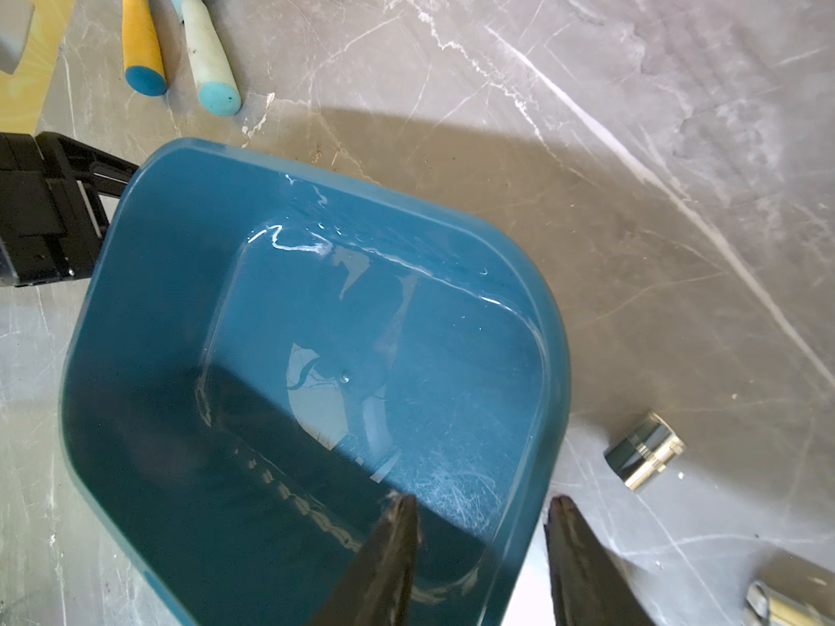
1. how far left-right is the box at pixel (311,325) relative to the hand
10cm left
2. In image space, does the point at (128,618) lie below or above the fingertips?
below
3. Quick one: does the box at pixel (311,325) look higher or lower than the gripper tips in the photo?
higher
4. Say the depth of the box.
21cm
